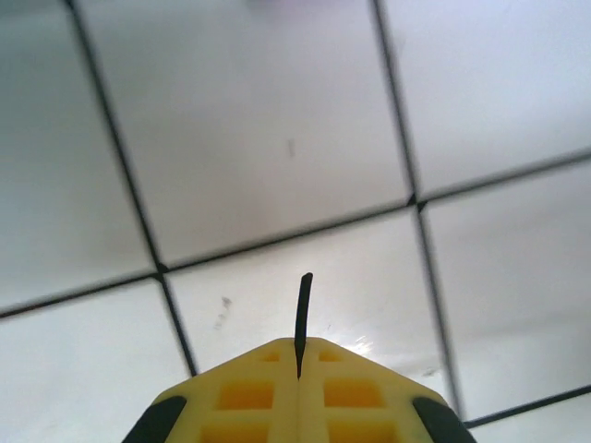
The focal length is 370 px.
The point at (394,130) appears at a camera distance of 133 mm.
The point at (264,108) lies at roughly 128 mm from the camera.
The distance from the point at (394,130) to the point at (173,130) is 79 mm.
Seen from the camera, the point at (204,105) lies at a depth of 127 mm.
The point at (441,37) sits 130 mm from the camera.
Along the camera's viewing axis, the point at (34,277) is 130 mm out.
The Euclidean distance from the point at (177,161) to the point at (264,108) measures 36 mm.
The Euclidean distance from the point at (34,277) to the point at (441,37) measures 170 mm.
